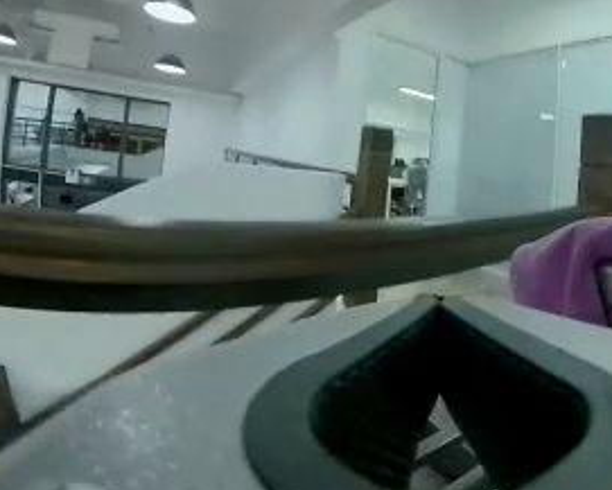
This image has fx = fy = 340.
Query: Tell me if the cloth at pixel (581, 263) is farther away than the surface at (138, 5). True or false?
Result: False.
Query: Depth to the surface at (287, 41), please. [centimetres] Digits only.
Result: 298.2
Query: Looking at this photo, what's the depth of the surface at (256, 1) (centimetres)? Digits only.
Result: 428.8
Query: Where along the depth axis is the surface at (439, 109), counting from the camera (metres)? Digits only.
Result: 3.142
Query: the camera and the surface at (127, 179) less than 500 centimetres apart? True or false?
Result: False.
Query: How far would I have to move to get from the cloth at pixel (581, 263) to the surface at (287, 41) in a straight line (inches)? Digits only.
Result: 135.7
